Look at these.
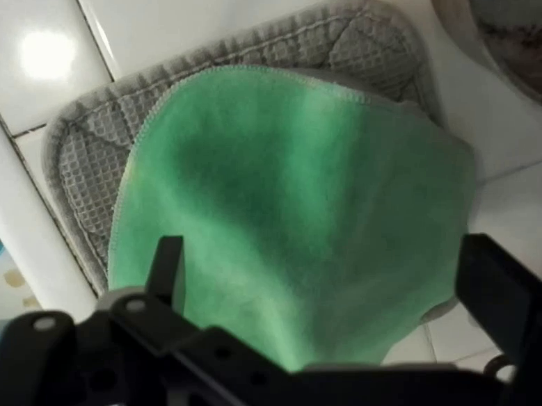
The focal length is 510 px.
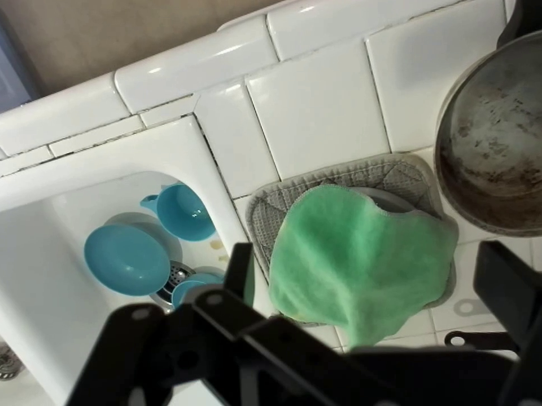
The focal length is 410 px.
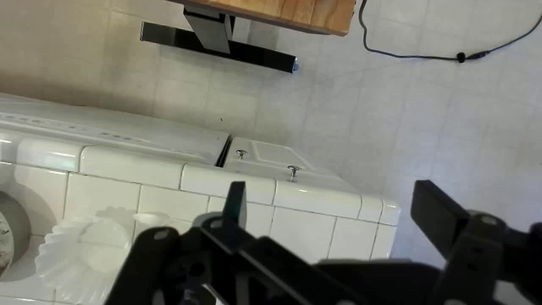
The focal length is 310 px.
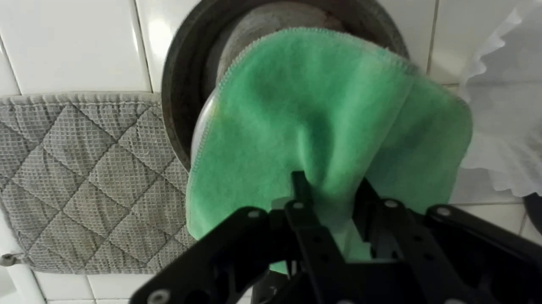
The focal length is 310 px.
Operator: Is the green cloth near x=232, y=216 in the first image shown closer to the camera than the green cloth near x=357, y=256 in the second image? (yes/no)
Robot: yes
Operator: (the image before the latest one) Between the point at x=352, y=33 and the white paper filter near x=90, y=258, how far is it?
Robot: approx. 1371 mm
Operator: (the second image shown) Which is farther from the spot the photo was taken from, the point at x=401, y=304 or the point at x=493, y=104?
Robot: the point at x=401, y=304
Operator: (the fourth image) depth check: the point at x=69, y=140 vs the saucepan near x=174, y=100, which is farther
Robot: the point at x=69, y=140
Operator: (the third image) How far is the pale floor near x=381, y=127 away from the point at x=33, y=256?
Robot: approx. 1413 mm
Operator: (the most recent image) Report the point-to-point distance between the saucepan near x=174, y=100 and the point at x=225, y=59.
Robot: approx. 57 mm
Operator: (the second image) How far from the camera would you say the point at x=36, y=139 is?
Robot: approx. 436 mm
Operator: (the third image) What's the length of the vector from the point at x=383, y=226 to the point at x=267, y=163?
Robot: approx. 298 mm
